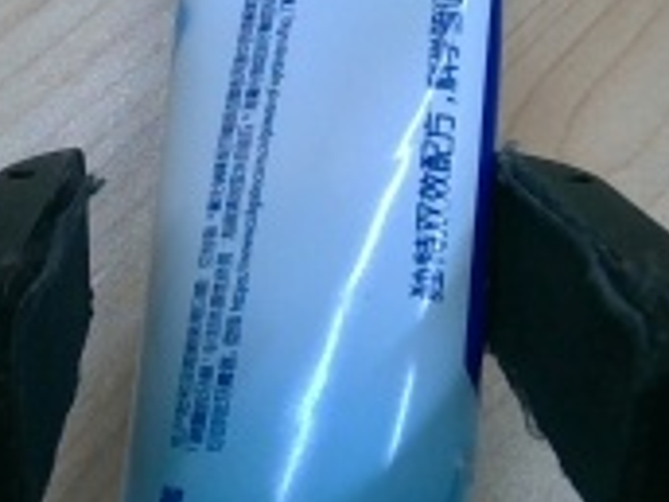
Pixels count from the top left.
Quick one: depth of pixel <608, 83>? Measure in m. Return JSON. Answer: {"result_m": 0.143}
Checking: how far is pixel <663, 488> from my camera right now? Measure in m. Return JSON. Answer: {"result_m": 0.078}
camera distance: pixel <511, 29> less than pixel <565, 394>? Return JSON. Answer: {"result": false}
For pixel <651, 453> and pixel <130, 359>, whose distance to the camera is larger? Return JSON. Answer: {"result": "pixel <130, 359>"}
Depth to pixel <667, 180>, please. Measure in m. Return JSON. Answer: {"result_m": 0.140}
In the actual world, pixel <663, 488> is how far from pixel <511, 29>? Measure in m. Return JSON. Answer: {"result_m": 0.087}
